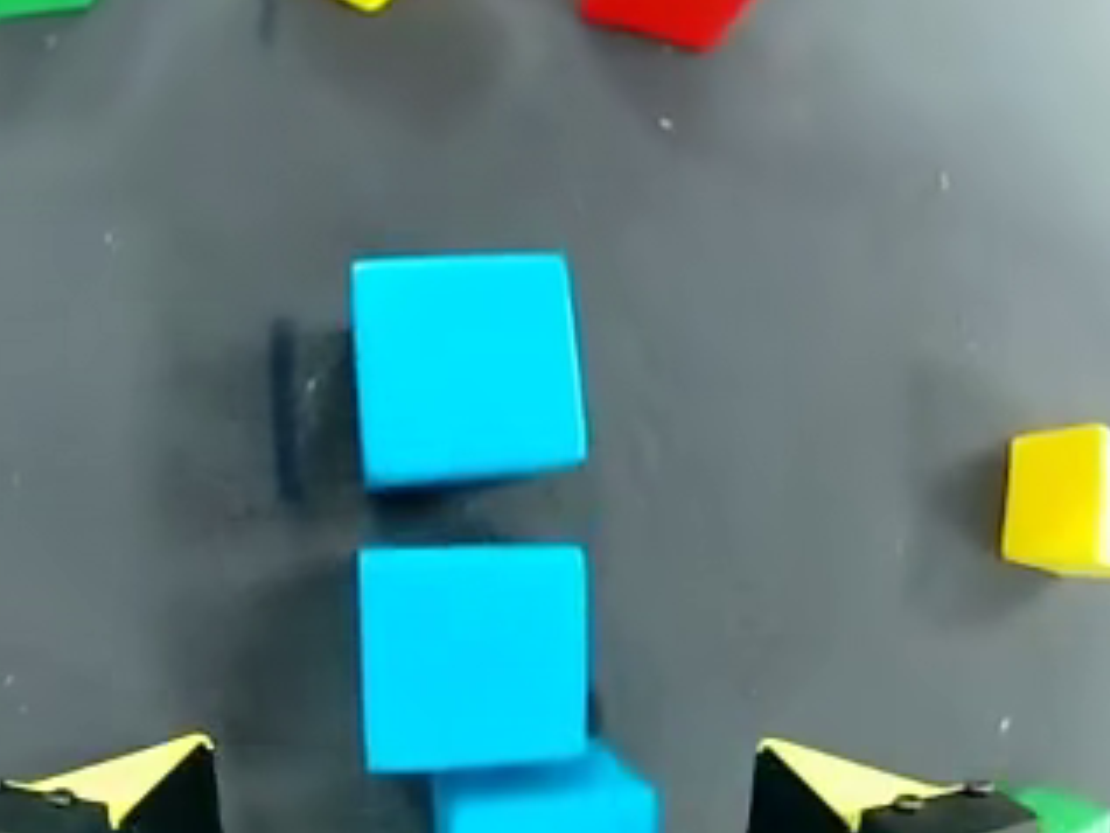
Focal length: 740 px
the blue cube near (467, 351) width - 3.0 cm
